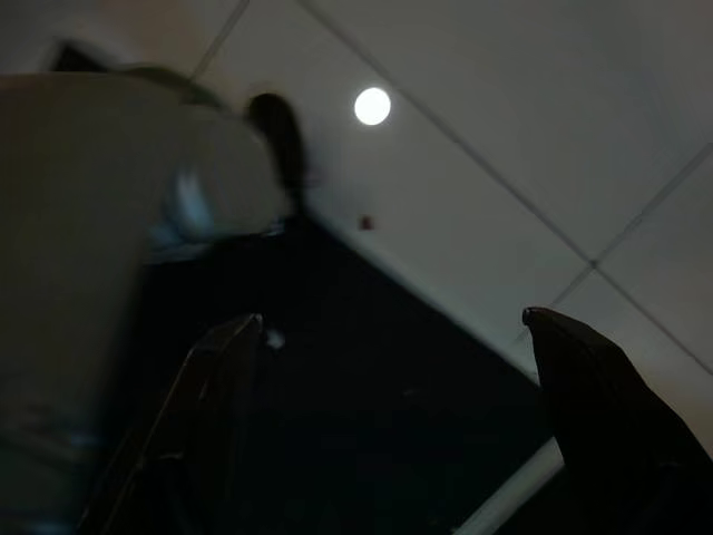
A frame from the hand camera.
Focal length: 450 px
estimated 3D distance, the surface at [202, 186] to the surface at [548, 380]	8.6 inches.
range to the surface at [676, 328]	26.3 inches.
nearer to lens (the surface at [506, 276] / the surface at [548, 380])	The surface at [548, 380].
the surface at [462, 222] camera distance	25.2 inches.
